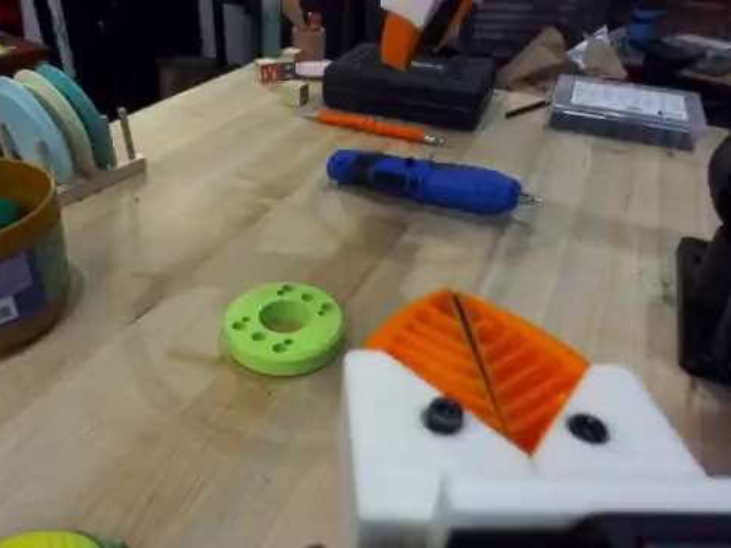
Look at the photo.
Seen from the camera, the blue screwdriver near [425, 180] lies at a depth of 23.1 inches.
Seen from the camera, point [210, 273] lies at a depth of 18.9 inches.
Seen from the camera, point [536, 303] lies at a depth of 18.8 inches.
